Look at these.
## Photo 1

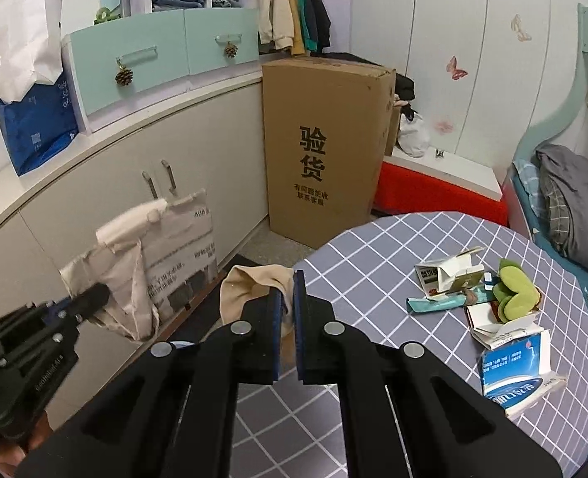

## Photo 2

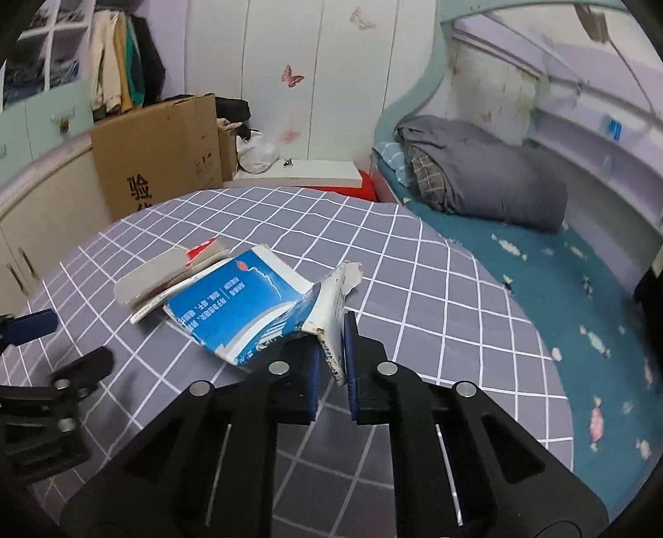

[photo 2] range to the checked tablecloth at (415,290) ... 21 centimeters.
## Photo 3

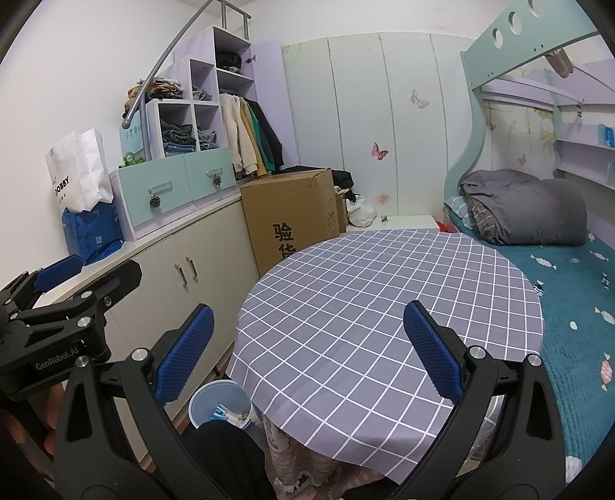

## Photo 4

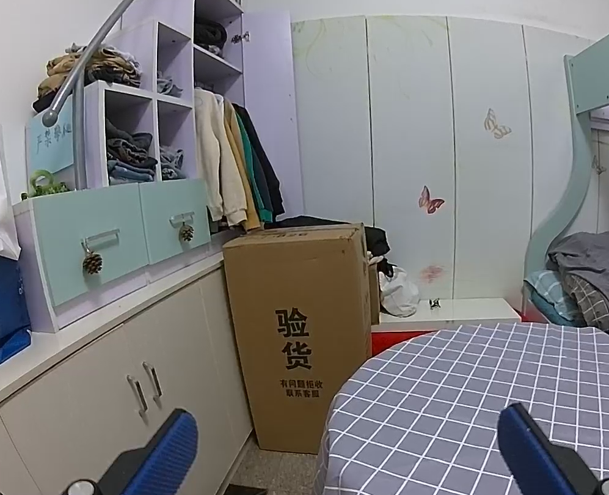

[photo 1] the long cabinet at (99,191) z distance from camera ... 48 centimeters.
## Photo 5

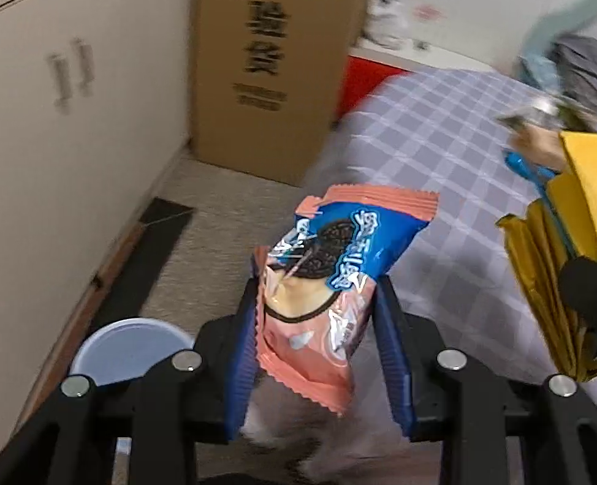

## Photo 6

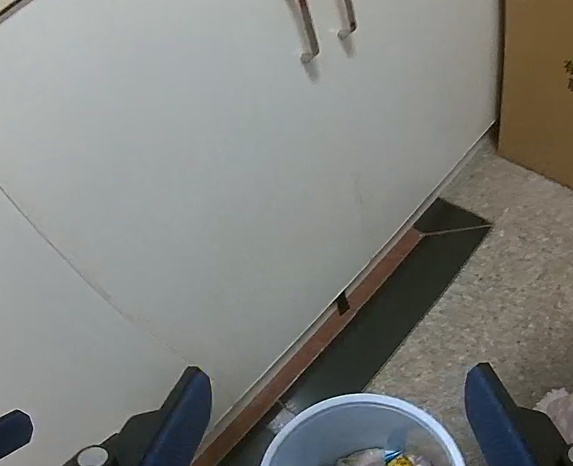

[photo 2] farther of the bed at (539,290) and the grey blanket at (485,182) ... The grey blanket.
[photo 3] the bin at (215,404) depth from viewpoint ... 69 centimeters.
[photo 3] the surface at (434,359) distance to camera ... 7 centimeters.
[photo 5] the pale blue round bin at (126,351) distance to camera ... 67 centimeters.
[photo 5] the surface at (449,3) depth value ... 128 centimeters.
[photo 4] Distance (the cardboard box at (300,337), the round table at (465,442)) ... 90 centimeters.
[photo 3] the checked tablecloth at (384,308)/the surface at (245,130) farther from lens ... The surface at (245,130).
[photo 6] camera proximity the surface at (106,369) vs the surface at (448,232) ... The surface at (106,369).
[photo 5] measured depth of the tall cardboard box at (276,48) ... 93 centimeters.
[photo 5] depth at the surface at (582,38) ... 111 centimeters.
